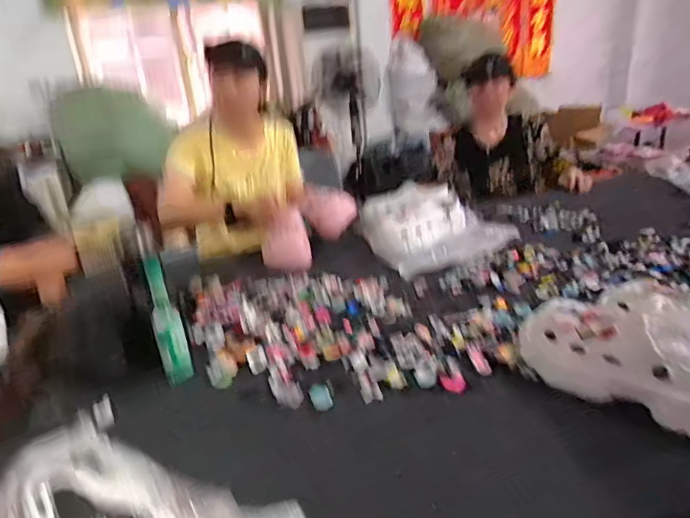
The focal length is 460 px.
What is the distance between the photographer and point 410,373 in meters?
0.635

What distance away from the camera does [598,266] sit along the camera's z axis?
0.888 m

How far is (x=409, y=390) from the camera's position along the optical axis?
2.029 ft

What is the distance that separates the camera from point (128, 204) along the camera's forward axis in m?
2.653

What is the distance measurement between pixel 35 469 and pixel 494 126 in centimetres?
168.6

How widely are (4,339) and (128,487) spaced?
858 mm

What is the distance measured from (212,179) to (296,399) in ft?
2.712

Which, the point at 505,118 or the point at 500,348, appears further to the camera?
the point at 505,118

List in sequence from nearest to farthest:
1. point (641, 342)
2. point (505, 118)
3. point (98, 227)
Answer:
point (641, 342), point (505, 118), point (98, 227)

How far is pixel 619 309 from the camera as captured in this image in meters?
0.655

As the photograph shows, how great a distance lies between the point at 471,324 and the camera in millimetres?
736

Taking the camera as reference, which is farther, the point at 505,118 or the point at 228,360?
the point at 505,118

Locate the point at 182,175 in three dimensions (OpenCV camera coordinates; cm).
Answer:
(-45.3, -23.2, 126.8)

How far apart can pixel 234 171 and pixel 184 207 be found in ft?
0.581

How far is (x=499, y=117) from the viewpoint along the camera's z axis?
5.502ft

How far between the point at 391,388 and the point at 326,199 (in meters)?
0.563

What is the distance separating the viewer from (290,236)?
1.031m

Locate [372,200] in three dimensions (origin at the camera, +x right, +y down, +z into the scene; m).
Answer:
(0.076, -0.161, 1.258)

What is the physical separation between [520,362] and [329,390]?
0.264m

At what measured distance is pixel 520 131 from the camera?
5.382ft

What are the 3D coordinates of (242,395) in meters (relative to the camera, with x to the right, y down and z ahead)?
(-0.146, 0.194, 0.649)

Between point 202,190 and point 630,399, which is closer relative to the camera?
point 630,399

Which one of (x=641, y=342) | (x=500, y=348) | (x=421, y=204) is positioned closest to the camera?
(x=641, y=342)
